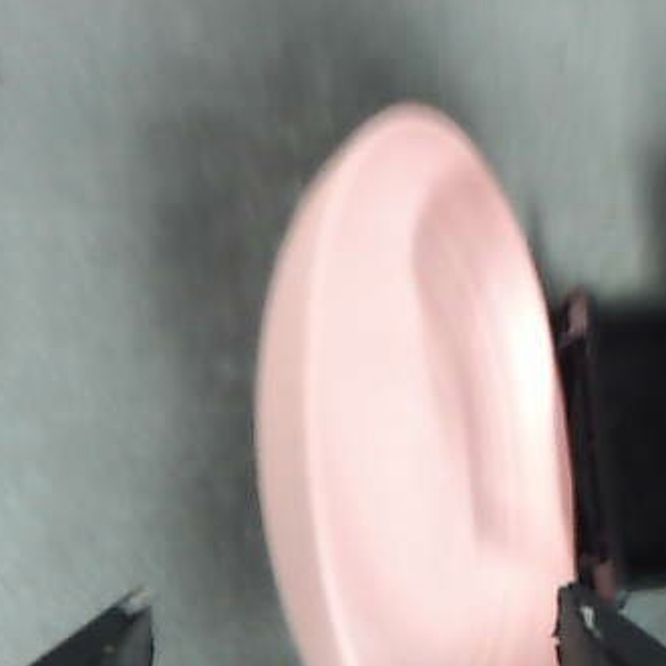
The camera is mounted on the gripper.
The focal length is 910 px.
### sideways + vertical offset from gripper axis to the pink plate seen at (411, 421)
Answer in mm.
right 17 millimeters, down 44 millimeters

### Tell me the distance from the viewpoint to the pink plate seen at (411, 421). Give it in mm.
307 millimeters

